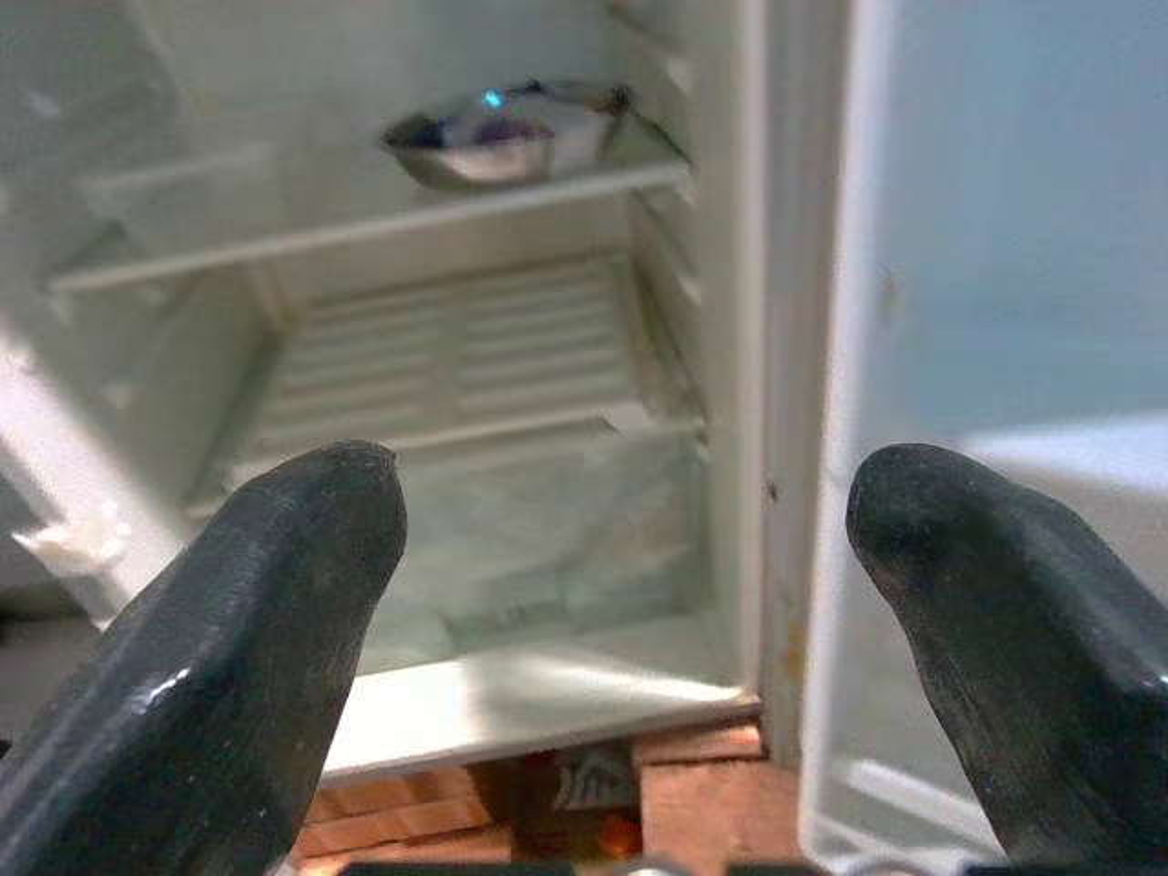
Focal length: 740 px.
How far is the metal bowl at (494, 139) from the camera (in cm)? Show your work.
Real size ≈ 13.9 cm
Edge pixels: (397, 159), (624, 113)
Apparent size = √((624 - 397)² + (159 - 113)²) = 232 px
Depth = focal length × real size / apparent size = 740 × 13.9 / 232 = 44.3 cm
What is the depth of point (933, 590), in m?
0.085
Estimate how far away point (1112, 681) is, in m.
0.058
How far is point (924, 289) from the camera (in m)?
0.247
